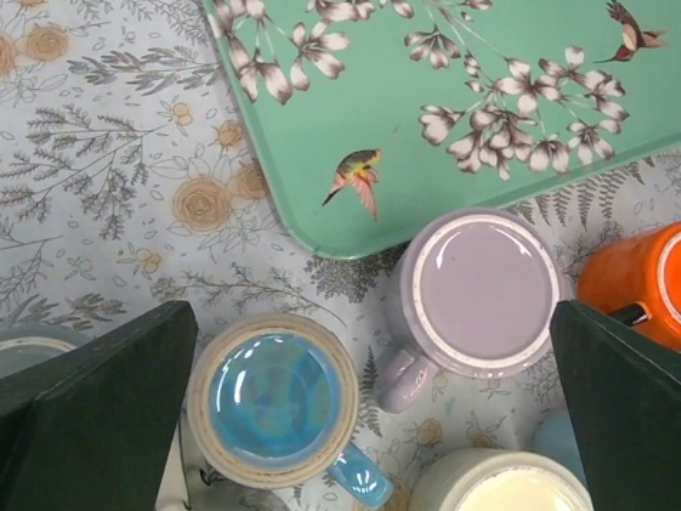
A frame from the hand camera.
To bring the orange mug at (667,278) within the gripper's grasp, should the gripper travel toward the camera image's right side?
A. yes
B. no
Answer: A.
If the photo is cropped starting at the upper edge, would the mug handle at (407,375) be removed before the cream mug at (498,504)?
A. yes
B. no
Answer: A.
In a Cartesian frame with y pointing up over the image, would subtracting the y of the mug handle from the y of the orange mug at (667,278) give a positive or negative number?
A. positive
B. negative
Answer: A.
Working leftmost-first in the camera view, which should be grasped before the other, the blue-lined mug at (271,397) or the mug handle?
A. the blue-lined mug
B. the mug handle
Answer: A.
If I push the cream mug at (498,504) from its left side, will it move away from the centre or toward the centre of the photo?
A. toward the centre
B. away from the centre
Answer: B.
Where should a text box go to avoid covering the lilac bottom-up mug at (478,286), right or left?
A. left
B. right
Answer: A.
